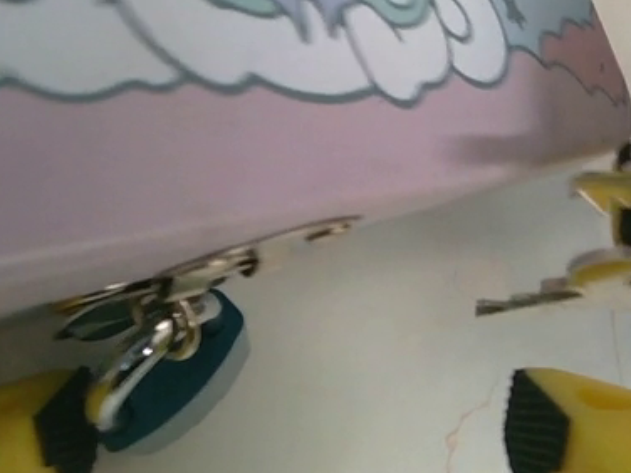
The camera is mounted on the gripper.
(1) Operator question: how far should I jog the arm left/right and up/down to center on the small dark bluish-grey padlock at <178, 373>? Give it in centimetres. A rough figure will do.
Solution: 2 cm left, 0 cm up.
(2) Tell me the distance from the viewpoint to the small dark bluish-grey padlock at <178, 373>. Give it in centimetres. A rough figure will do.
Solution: 10 cm.
